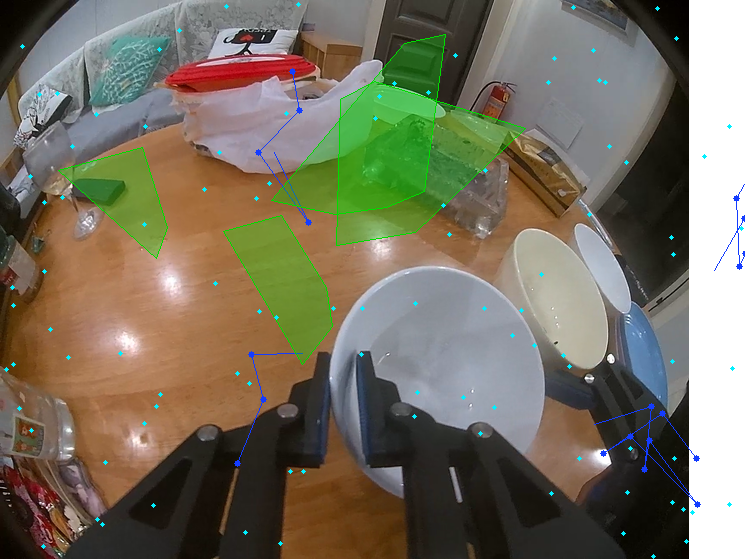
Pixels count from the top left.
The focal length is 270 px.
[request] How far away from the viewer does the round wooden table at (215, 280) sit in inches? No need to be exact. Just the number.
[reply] 7
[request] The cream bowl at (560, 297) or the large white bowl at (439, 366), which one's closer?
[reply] large white bowl
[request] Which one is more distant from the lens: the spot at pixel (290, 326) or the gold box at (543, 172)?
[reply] gold box at (543, 172)
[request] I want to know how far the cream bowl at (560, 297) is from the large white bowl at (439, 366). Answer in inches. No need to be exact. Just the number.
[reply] 6
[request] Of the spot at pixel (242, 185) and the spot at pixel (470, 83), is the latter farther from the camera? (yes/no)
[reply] yes
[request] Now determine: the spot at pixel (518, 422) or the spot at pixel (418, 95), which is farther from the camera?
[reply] spot at pixel (418, 95)
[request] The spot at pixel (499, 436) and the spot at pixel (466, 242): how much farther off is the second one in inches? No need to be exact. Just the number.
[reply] 7
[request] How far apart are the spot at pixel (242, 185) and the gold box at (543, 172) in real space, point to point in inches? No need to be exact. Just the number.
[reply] 17
